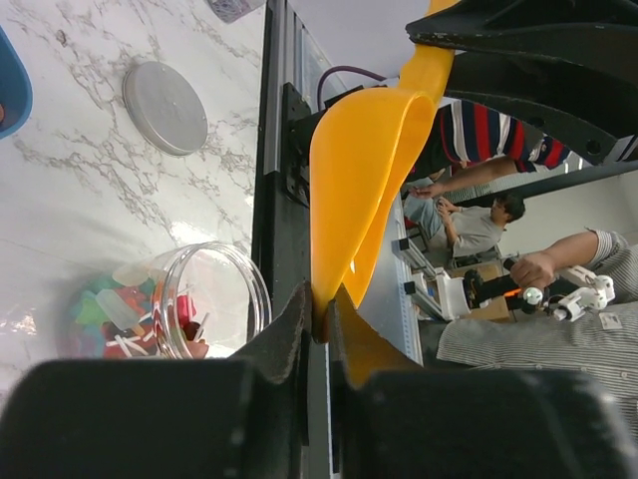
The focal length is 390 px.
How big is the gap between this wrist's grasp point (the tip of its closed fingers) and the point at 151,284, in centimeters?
16.1

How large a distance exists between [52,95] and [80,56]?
48 millimetres

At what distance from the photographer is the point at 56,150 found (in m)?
0.260

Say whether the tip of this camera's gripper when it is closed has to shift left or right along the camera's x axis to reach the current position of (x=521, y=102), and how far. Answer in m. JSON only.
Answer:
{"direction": "right", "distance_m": 0.113}

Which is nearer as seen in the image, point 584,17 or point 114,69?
point 584,17

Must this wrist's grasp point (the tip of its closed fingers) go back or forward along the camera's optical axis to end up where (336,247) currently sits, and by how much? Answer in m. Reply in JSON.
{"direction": "back", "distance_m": 0.020}

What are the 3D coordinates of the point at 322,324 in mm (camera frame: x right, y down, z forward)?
(-1, 26, 123)

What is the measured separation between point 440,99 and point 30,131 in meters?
0.255

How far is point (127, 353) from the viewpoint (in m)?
0.223

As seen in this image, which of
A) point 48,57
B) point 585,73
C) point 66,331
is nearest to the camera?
point 585,73

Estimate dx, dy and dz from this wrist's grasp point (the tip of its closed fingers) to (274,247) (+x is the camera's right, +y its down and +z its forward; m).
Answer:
(-0.058, -0.010, 0.318)

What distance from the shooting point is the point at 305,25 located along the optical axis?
2.440 feet

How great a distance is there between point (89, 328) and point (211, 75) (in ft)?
1.050

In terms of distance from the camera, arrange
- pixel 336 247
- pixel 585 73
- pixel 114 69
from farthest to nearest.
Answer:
pixel 114 69
pixel 585 73
pixel 336 247

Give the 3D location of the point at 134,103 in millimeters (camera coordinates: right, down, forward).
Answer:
(-157, -113, 319)

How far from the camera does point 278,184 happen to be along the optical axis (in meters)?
0.510

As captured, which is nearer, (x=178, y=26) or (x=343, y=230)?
(x=343, y=230)

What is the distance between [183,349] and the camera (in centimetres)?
23.0

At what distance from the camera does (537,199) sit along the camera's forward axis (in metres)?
2.983

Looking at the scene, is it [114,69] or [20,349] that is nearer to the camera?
[20,349]

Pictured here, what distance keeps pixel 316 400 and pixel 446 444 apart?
0.457 meters

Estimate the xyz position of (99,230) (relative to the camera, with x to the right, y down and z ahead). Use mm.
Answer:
(-159, -8, 274)

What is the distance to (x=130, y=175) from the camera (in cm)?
30.8

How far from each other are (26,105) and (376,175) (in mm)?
197

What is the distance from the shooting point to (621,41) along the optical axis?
0.559ft

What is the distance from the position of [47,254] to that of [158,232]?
0.295 feet

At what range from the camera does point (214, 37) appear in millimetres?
464
